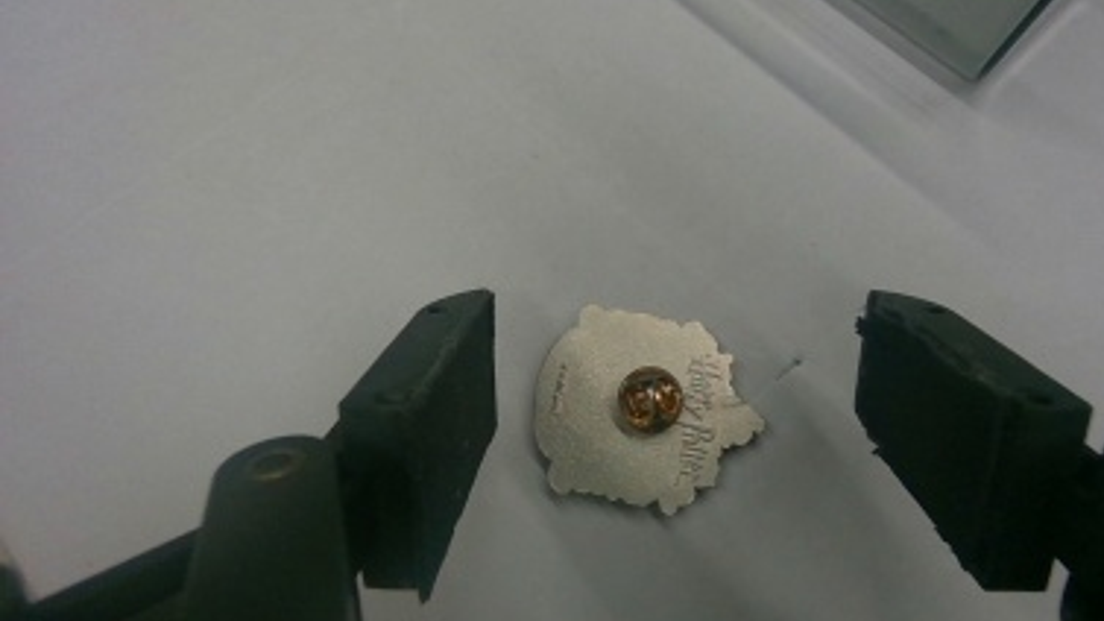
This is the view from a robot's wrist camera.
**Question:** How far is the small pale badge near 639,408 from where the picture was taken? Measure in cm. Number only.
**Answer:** 11.1

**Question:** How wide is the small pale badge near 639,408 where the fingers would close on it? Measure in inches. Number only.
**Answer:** 1.6

